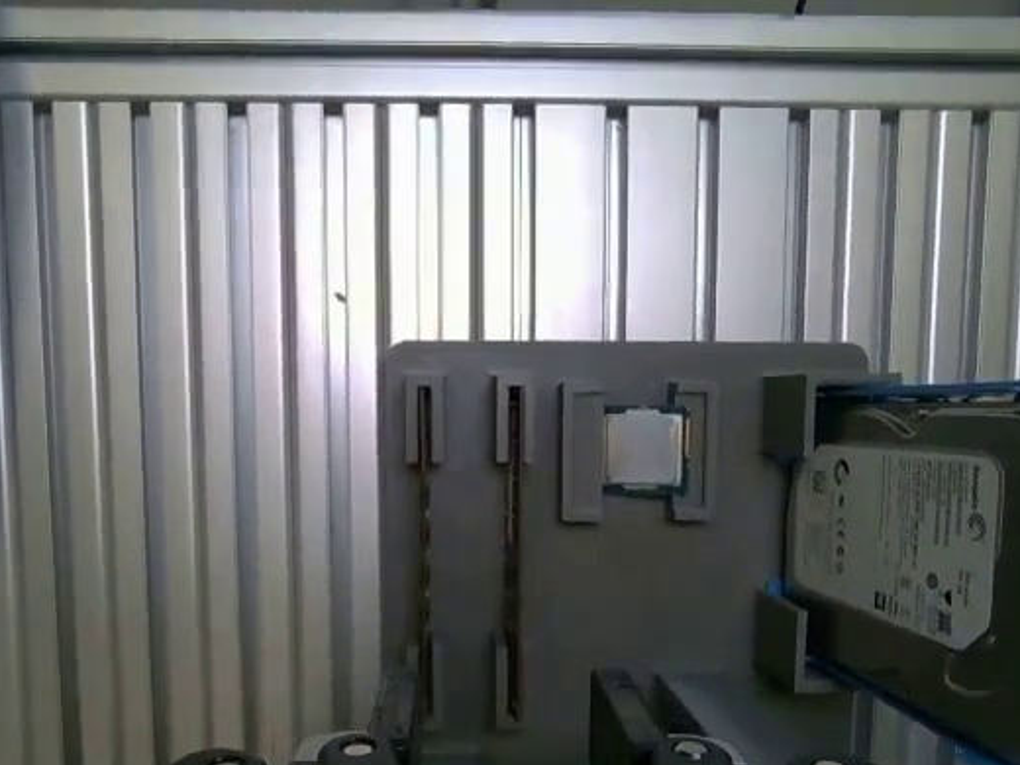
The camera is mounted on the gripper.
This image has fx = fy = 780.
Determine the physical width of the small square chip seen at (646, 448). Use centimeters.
about 3.2 centimeters
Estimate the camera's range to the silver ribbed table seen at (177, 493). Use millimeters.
about 331 millimeters
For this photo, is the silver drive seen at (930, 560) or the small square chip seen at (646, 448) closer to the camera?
the silver drive
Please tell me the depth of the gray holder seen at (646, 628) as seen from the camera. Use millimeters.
about 336 millimeters
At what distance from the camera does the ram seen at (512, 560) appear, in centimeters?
about 32.8 centimeters
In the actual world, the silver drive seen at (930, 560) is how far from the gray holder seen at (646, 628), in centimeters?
about 12.2 centimeters
